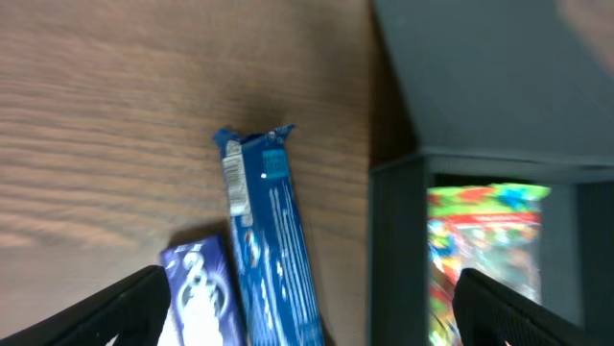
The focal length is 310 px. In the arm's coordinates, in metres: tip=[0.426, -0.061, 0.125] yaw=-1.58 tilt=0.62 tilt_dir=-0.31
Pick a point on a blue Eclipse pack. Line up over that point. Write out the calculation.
Blue Eclipse pack: at (275, 282)
Going straight down, the gripper lands at: (275, 249)
Gap right in the picture ~ 0.001 m
Gap up in the picture ~ -0.020 m
Picture right, in the arm's axes = (cos(yaw), sin(yaw)) = (cos(-1.58), sin(-1.58)) = (-0.009, -1.000)
Picture up, in the arm's axes = (-sin(yaw), cos(yaw)) = (1.000, -0.009)
Move = gap right * picture right + gap up * picture up = 0.001 * (-0.009, -1.000) + (-0.020) * (1.000, -0.009) = (-0.020, -0.001) m
Goal = tip + move = (0.426, -0.061) + (-0.020, -0.001) = (0.406, -0.062) m
Distance to move = sqrt((-0.020)**2 + (-0.001)**2) = 0.02002 m
Already lined up (within 0.02 m)? 0.02002 >= 0.02, so no
